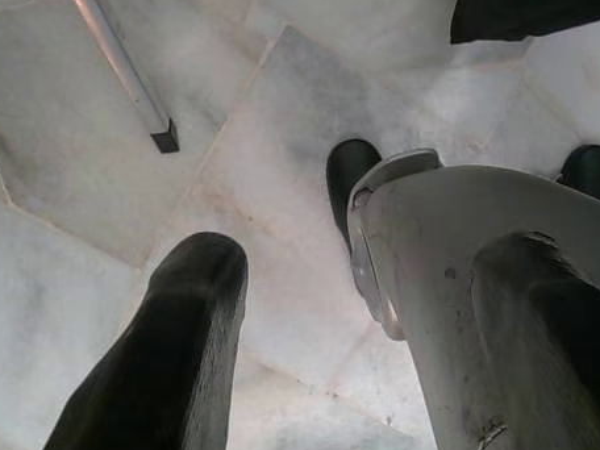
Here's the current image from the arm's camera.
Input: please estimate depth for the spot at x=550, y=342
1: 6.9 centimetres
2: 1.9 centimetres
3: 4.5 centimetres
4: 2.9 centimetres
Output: 1
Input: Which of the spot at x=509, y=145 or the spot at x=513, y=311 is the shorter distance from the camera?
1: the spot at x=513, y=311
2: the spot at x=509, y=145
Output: 1
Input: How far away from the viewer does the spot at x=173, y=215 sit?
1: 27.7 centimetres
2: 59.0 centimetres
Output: 2
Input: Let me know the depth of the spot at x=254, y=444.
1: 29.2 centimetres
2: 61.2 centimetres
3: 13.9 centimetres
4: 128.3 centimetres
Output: 2
